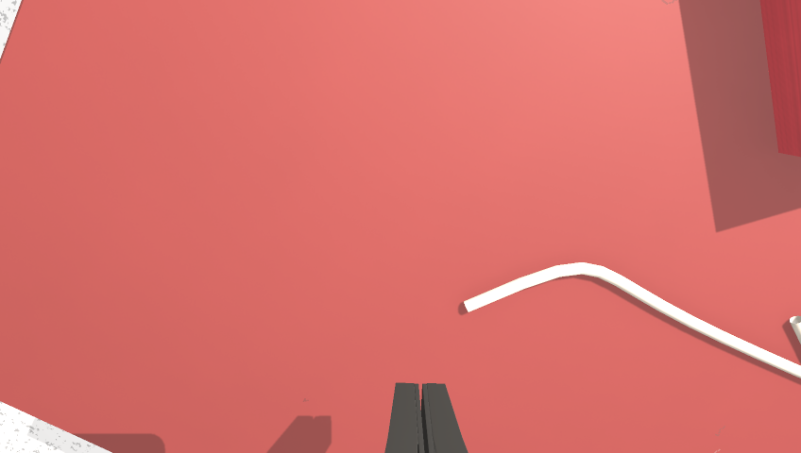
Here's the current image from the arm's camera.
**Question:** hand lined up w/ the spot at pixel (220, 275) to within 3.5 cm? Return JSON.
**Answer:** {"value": false}

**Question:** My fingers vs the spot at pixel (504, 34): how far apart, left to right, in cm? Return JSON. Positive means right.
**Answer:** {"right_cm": 3.4}

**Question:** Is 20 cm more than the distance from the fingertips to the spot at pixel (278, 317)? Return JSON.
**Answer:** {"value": true}

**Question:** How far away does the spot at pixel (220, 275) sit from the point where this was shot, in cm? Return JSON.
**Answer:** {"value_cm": 22.0}

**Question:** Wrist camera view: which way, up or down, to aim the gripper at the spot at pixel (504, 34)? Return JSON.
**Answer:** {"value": "up"}

